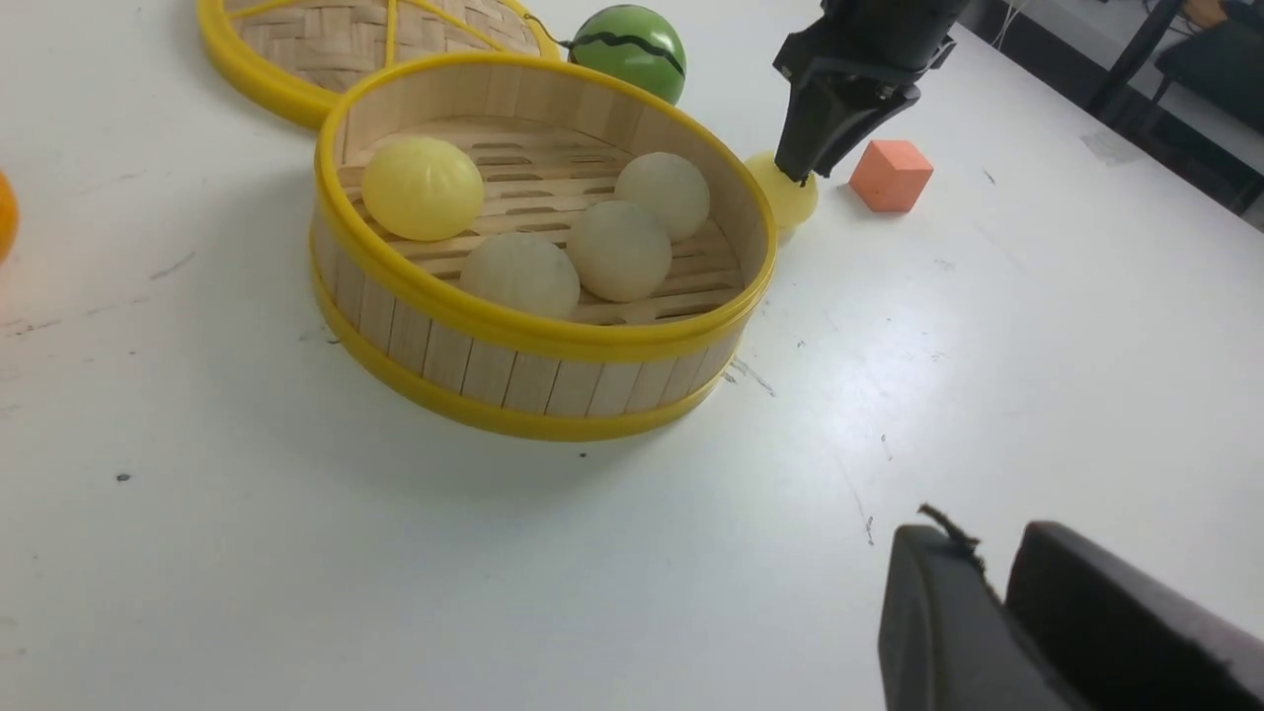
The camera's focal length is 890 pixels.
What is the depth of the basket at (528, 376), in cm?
38.5
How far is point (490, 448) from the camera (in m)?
0.39
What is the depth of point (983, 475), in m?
0.47
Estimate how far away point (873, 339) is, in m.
0.52
